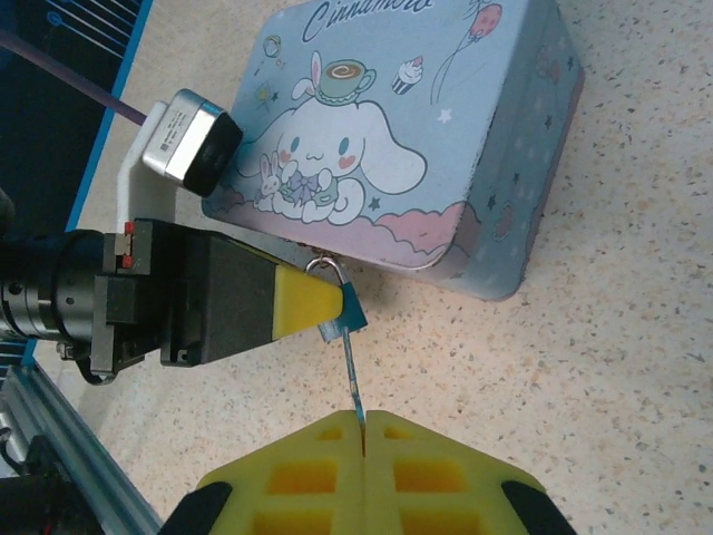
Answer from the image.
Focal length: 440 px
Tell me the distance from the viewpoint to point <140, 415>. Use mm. It's about 389 mm away.
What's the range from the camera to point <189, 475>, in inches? It's about 12.8 in away.
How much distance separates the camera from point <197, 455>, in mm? Roughly 325 mm.
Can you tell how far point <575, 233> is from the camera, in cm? I'd say 19.3 cm.
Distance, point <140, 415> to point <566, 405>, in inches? 14.1 in
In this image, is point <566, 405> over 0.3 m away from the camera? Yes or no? No
